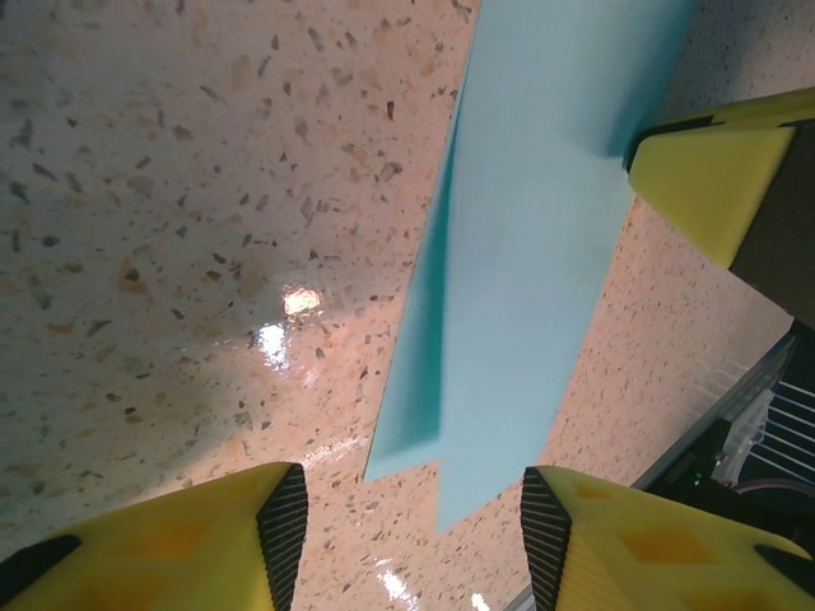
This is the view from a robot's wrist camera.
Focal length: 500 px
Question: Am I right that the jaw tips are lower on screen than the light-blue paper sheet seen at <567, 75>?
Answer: Yes.

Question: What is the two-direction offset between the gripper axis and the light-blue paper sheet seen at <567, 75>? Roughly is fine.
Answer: Move the gripper 4 centimetres to the right and 7 centimetres up.

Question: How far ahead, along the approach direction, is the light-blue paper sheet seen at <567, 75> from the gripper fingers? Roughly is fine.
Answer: About 8 centimetres along the axis.

